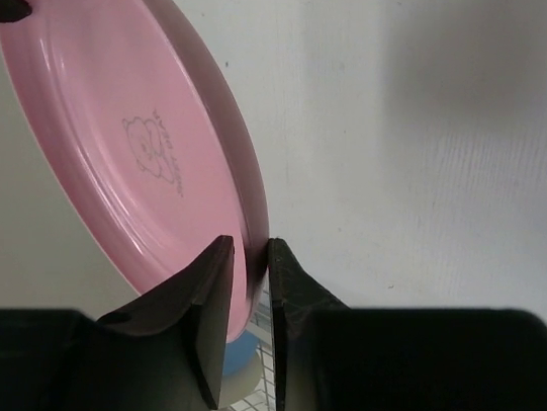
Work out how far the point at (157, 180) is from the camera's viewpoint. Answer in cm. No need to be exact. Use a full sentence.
From the look of it, the point at (157, 180) is 21 centimeters from the camera.
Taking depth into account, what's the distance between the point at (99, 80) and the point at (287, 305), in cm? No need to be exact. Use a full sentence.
The Euclidean distance from the point at (99, 80) to the point at (287, 305) measures 17 centimeters.
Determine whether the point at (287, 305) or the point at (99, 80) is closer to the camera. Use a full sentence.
In the depth comparison of the point at (287, 305) and the point at (99, 80), the closer one is the point at (287, 305).
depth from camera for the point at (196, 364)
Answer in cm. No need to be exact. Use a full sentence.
In this image, the depth of the point at (196, 364) is roughly 8 centimeters.
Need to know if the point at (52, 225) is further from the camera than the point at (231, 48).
Yes.
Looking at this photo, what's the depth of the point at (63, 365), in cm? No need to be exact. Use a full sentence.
The camera sees the point at (63, 365) at a depth of 4 centimeters.
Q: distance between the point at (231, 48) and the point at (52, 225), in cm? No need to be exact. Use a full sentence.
Between the point at (231, 48) and the point at (52, 225), the distance is 41 centimeters.
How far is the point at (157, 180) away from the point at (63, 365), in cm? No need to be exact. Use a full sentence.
The distance of the point at (157, 180) from the point at (63, 365) is about 18 centimeters.
